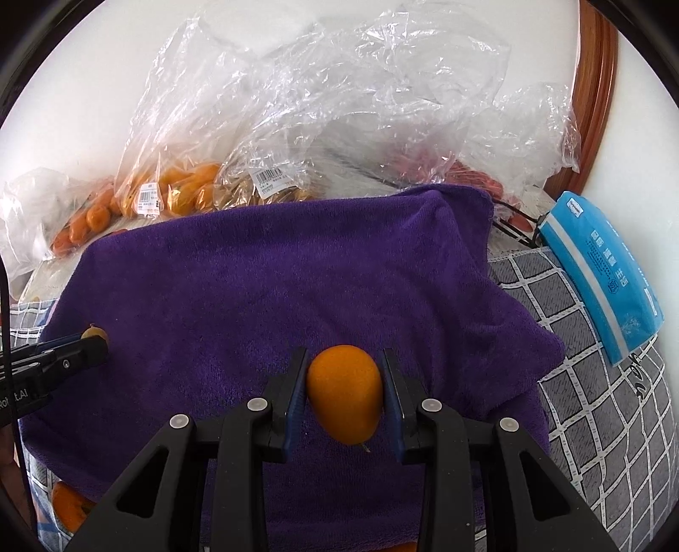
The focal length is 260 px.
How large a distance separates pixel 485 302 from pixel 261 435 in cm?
12.9

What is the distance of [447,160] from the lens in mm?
206

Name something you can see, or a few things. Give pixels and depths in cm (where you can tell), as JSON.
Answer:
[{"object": "loose orange fruit", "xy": [68, 509]}, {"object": "grey checked cloth", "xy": [593, 416]}, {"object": "oval orange fruit", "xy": [345, 392], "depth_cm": 8.9}, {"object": "blue tissue pack", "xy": [602, 272]}]

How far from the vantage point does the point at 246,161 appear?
8.06 inches

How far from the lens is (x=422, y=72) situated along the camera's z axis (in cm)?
13.1

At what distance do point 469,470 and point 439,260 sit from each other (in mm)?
140

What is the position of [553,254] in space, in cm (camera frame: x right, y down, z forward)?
(20.2, -3.4, 19.3)

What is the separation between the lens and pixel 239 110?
0.212 metres

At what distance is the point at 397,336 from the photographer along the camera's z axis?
0.149m

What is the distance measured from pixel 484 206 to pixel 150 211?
0.340 m

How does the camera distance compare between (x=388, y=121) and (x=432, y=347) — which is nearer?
(x=432, y=347)

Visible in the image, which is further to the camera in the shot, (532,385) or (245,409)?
(532,385)

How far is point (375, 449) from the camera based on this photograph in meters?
0.110

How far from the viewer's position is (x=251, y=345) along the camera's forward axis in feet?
0.478

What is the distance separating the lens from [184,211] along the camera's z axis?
22.5 centimetres

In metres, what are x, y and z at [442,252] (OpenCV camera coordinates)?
(0.066, -0.025, 0.167)

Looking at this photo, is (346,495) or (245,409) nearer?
(245,409)

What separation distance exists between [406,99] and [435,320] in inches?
6.29
